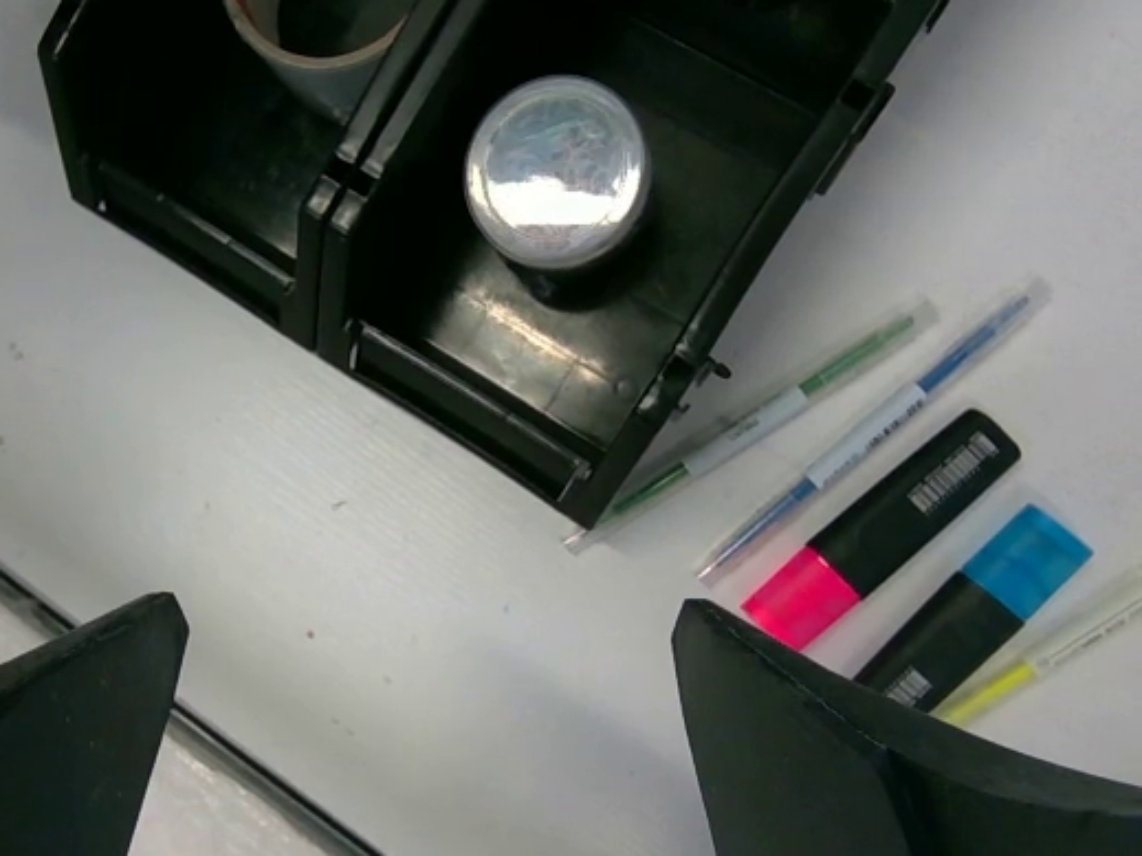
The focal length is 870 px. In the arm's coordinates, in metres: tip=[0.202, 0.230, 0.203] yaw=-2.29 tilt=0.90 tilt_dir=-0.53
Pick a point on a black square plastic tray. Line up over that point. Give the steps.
Black square plastic tray: pixel (753, 89)
Going straight down, the gripper lands at: (555, 560)
Gap right in the picture ≈ 0.072 m
Gap up in the picture ≈ 0.172 m
Picture right, in the arm's axes = (cos(yaw), sin(yaw)) = (cos(-2.29), sin(-2.29)) = (-0.659, -0.752)
Picture up, in the arm's axes = (-sin(yaw), cos(yaw)) = (0.752, -0.659)
Move = gap right × picture right + gap up × picture up = 0.072 × (-0.659, -0.752) + 0.172 × (0.752, -0.659) = (0.082, -0.167) m
New position = tip + move = (0.202, 0.230) + (0.082, -0.167) = (0.284, 0.063) m
Distance to move = √(0.082² + (-0.167)²) = 0.186 m
Lined up already (within 0.02 m)? 0.186 ≥ 0.02, so no
